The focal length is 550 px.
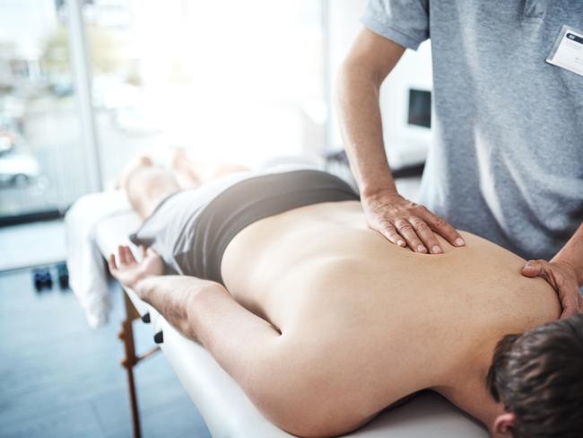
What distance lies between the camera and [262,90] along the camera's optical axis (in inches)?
194

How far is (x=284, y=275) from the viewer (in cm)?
108

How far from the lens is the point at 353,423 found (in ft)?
2.80

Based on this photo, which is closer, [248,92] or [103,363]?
[103,363]

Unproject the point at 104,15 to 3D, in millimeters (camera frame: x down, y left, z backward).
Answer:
(-1496, 1377, -4039)

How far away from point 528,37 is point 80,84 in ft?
11.5

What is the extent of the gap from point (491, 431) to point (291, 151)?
14.4 ft

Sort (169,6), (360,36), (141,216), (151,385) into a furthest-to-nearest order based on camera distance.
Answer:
(169,6) > (151,385) > (141,216) > (360,36)

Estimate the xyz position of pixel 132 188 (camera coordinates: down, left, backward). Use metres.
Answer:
(-0.12, 0.60, -2.08)

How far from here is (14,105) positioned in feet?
13.4

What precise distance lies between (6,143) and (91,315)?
2682 mm

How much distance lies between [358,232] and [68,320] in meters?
2.40

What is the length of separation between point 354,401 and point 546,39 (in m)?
0.87

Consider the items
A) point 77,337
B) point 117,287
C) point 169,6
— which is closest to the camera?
point 77,337

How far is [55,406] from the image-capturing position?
89.0 inches

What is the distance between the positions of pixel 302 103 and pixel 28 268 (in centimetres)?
275

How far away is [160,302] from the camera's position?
1222 mm

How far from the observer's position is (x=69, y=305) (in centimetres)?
323

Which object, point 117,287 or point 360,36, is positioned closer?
point 360,36

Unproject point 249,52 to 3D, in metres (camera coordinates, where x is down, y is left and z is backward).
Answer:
(-1.44, 0.36, -4.74)

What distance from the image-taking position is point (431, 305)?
2.98 feet

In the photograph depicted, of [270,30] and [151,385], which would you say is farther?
[270,30]

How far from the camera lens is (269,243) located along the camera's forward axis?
125 centimetres
